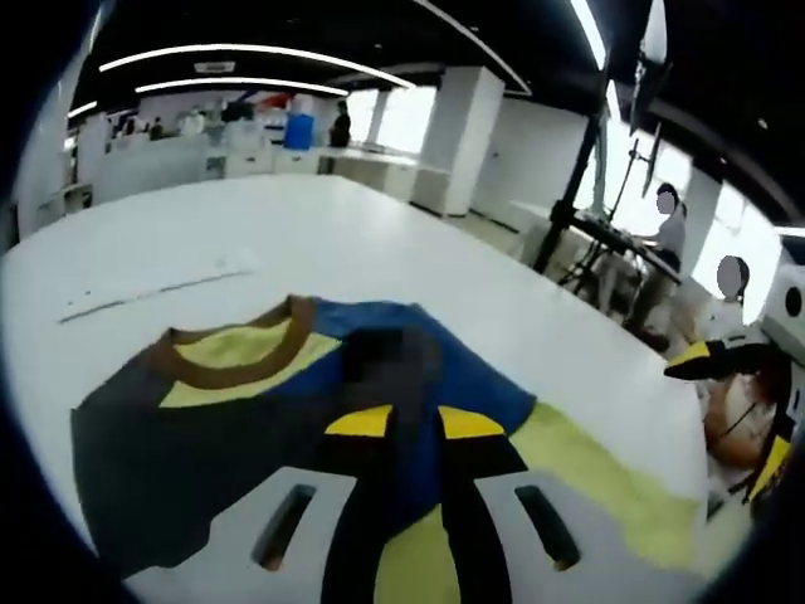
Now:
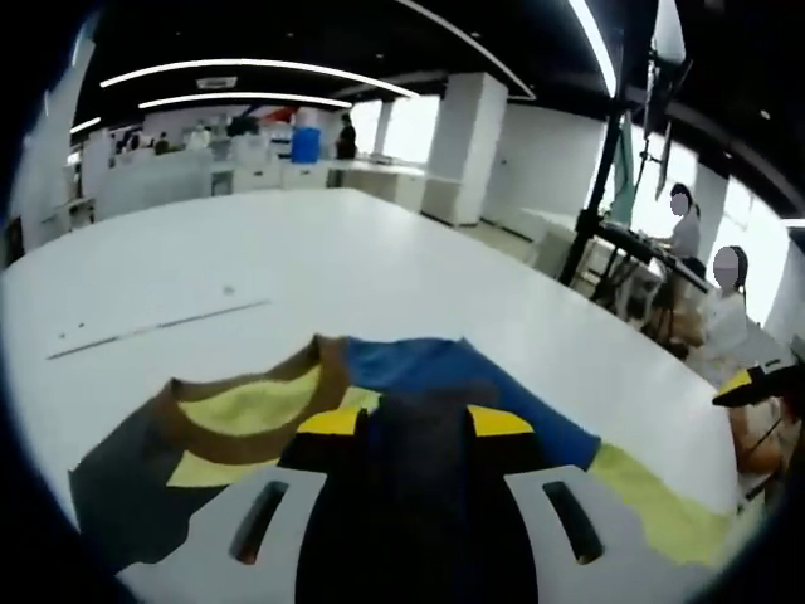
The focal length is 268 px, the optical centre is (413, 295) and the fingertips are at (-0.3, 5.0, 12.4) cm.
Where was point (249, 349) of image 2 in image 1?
[234, 307]
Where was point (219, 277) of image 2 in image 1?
[212, 251]
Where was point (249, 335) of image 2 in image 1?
[236, 296]
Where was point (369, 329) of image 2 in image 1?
[337, 293]
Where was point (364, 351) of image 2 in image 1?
[330, 309]
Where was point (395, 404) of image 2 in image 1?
[351, 348]
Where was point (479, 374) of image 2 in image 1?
[426, 331]
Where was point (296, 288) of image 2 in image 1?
[278, 261]
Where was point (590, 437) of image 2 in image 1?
[526, 395]
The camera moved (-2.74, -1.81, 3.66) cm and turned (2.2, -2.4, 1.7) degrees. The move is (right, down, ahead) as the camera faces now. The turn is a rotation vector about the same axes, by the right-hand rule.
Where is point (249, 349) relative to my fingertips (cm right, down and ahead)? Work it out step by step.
Match in image 1: (234, 307)
Lens distortion: too large to triangulate
Depth by eye ≈ 17.0 cm
Right of the camera ≈ -12.3 cm
Down from the camera ≈ 4.0 cm
From the fingertips = (right, down, depth) - fingertips = (-12.3, 4.0, 17.0) - (-0.3, 5.0, 12.4) = (-12.0, -1.0, 4.6) cm
Between the fingers? no
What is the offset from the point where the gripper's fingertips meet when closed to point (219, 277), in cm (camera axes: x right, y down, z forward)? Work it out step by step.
Match in image 1: (212, 251)
Lens distortion: too large to triangulate
Depth by eye ≈ 24.0 cm
Right of the camera ≈ -21.7 cm
Down from the camera ≈ -2.0 cm
From the fingertips = (right, down, depth) - fingertips = (-21.7, -2.0, 24.0) - (-0.3, 5.0, 12.4) = (-21.4, -7.0, 11.6) cm
Between the fingers? no
